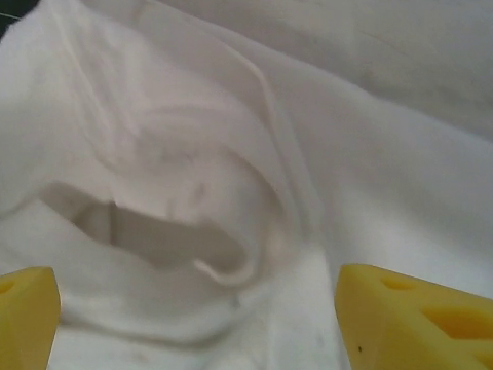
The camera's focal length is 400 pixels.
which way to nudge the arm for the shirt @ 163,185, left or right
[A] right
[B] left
B
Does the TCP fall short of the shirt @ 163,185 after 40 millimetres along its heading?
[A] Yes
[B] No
A
